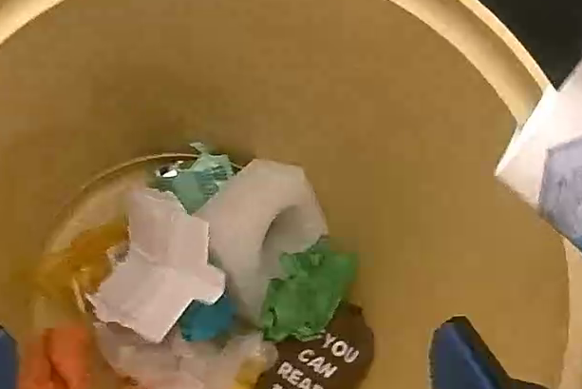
If the orange wad at pixel column 57, row 365 were picked up and set down at the green wad at pixel column 304, row 289, which way would it have moved across the image: left or right?
right
can you tell me if the orange wad at pixel column 57, row 365 is down or up from the green wad at pixel column 304, row 289 in the picture?
down
